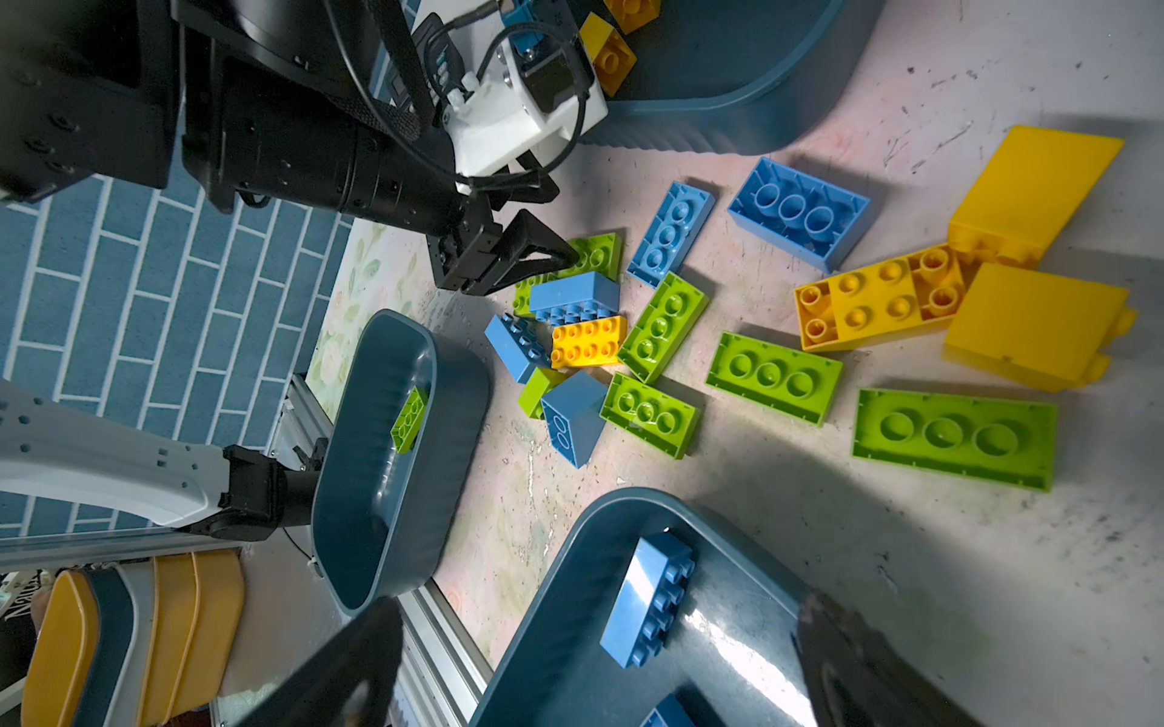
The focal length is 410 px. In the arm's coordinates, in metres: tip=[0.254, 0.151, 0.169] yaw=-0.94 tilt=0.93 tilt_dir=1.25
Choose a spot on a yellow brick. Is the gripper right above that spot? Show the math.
Yellow brick: at (1044, 170)
Spot straight below the gripper: (726, 561)
Offset right in the picture ≈ 0.120 m
Offset up in the picture ≈ 0.133 m
Picture right, in the arm's axes = (cos(yaw), sin(yaw)) = (cos(-0.94), sin(-0.94)) = (0.590, -0.808)
Picture up, in the arm's axes = (-sin(yaw), cos(yaw)) = (0.808, 0.590)
Move = offset right × picture right + offset up × picture up = 0.120 × (0.590, -0.808) + 0.133 × (0.808, 0.590) = (0.178, -0.018) m
New position = tip + move = (0.254, 0.151) + (0.178, -0.018) = (0.432, 0.133) m
Distance to move = √(0.178² + (-0.018)²) = 0.179 m
Lined up (within 0.02 m)? 0.179 ≥ 0.02, so no
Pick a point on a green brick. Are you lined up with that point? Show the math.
Green brick: at (976, 437)
Spot straight below the gripper: (726, 561)
Offset right in the picture ≈ 0.087 m
Offset up in the picture ≈ 0.045 m
Picture right, in the arm's axes = (cos(yaw), sin(yaw)) = (cos(-0.94), sin(-0.94)) = (0.590, -0.808)
Picture up, in the arm's axes = (-sin(yaw), cos(yaw)) = (0.808, 0.590)
Move = offset right × picture right + offset up × picture up = 0.087 × (0.590, -0.808) + 0.045 × (0.808, 0.590) = (0.088, -0.044) m
New position = tip + move = (0.254, 0.151) + (0.088, -0.044) = (0.342, 0.107) m
Distance to move = √(0.088² + (-0.044)²) = 0.098 m
Lined up (within 0.02 m)? 0.098 ≥ 0.02, so no
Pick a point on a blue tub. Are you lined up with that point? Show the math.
Blue tub: at (385, 495)
Spot straight below the gripper: (726, 561)
Offset right in the picture ≈ -0.418 m
Offset up in the picture ≈ 0.021 m
Picture right, in the arm's axes = (cos(yaw), sin(yaw)) = (cos(-0.94), sin(-0.94)) = (0.590, -0.808)
Picture up, in the arm's axes = (-sin(yaw), cos(yaw)) = (0.808, 0.590)
Move = offset right × picture right + offset up × picture up = -0.418 × (0.590, -0.808) + 0.021 × (0.808, 0.590) = (-0.230, 0.350) m
New position = tip + move = (0.254, 0.151) + (-0.230, 0.350) = (0.024, 0.501) m
Distance to move = √((-0.230)² + 0.350²) = 0.419 m
Lined up (within 0.02 m)? 0.419 ≥ 0.02, so no
